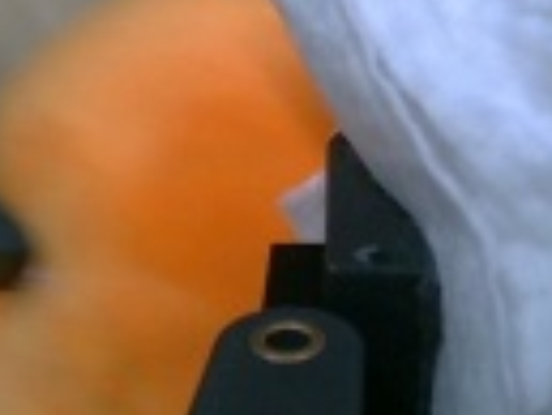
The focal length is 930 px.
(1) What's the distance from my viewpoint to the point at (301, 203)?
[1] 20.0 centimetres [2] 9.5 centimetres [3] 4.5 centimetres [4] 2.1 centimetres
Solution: [2]
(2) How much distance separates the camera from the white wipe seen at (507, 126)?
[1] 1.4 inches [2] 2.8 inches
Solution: [2]
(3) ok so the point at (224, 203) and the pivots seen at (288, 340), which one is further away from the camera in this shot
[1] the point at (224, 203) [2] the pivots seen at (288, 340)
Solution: [1]
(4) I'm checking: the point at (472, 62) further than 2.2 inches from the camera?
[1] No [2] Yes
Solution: [2]
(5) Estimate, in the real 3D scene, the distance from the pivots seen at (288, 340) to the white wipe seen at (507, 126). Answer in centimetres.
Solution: 2.3 centimetres
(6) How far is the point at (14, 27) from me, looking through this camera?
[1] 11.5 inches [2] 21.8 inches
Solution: [1]
